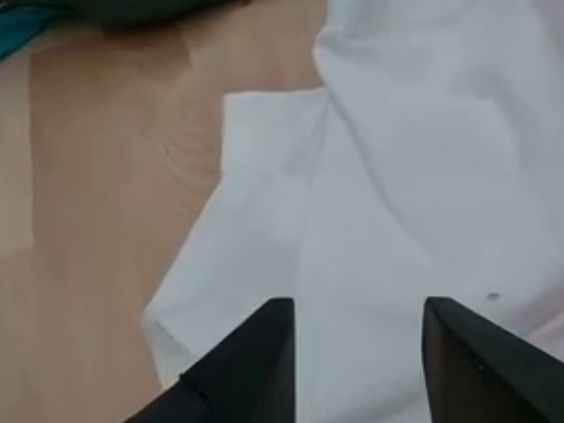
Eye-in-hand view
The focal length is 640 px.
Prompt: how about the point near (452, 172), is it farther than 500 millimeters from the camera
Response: No

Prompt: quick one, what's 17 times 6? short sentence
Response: 17 times 6 is 102.

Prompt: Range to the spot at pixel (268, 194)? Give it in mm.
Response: Roughly 239 millimeters

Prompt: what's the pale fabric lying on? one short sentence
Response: It's lying on a brown, wood-look surface.

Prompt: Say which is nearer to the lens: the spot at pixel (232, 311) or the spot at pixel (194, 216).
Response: The spot at pixel (232, 311)

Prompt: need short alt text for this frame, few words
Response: Gripper view of a workspace

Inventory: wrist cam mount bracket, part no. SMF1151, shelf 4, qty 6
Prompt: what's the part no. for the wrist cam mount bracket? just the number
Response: SMF1151

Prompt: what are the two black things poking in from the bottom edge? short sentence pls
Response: They look like the fingers of the gripper.

